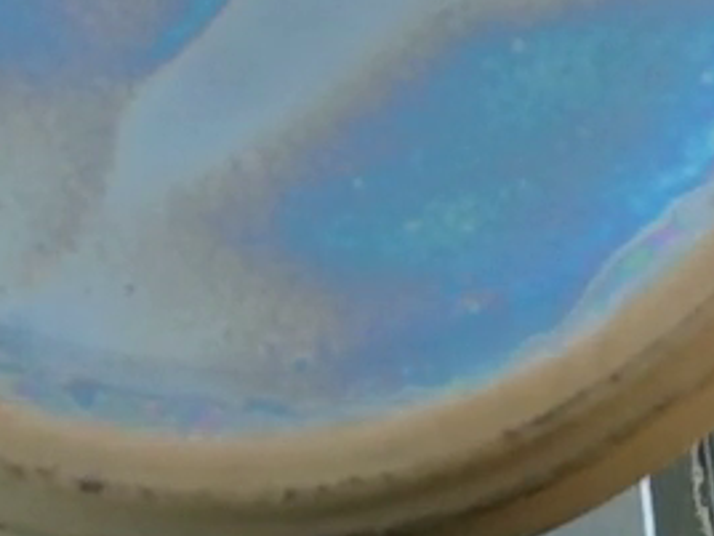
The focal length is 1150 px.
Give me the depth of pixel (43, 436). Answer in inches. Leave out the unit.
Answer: 2.5
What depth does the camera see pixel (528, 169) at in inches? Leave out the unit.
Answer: 2.9
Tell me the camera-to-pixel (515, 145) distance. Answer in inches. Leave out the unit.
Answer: 2.9
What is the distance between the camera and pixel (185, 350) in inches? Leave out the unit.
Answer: 2.7
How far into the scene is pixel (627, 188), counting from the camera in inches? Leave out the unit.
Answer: 2.9
